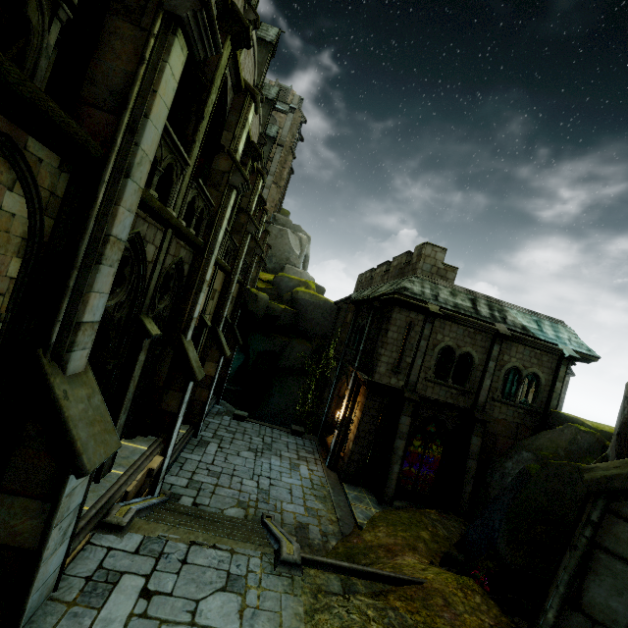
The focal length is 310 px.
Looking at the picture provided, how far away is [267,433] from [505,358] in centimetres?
1421

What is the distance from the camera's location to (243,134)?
1075cm

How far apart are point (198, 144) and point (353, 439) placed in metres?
14.0

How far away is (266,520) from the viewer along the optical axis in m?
11.0

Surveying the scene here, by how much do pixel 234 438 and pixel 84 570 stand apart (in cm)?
1224

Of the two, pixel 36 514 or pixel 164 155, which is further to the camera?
pixel 164 155

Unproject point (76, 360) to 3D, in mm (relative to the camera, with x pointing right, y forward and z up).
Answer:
(-3520, 4645, -689)

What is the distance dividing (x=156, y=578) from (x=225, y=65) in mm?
11411

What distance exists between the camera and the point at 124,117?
4.37m

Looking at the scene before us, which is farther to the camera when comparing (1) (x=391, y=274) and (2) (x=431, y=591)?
(1) (x=391, y=274)

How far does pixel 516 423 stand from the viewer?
1620 cm

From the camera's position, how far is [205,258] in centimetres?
1040

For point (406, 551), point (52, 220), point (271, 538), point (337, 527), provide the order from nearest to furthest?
1. point (52, 220)
2. point (271, 538)
3. point (406, 551)
4. point (337, 527)

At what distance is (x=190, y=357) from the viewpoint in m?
10.3

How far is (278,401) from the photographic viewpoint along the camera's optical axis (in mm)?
25812

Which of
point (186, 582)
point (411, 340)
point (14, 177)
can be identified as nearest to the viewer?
point (14, 177)

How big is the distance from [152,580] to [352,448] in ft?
36.8

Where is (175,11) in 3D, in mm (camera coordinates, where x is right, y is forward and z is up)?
(-1973, 4461, 4301)

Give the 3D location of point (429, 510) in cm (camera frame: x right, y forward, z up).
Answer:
(535, 1457, -913)

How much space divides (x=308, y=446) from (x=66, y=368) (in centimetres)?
1703

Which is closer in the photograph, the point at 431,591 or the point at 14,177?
the point at 14,177

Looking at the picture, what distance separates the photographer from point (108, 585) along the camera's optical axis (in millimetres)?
5355

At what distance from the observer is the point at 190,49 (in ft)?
16.6
